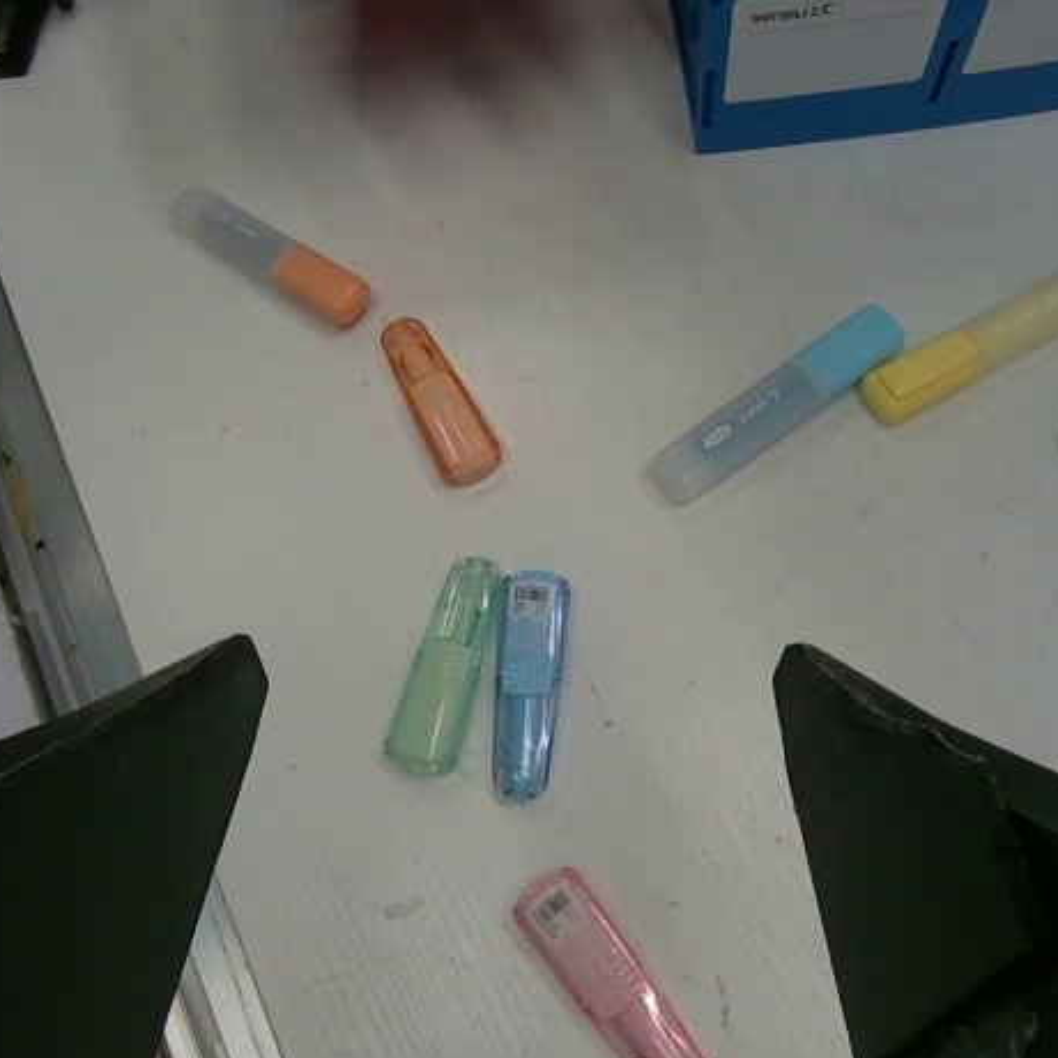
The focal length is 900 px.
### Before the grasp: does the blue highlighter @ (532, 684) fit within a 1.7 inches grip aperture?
yes

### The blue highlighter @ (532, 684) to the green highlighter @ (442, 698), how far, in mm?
around 34 millimeters

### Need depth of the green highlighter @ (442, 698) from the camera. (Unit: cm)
around 33.3 centimeters

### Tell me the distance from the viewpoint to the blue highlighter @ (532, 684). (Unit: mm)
around 331 millimeters

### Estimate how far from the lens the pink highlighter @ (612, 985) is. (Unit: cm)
around 29.4 centimeters

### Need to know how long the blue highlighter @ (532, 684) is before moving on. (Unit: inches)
around 3.4 inches

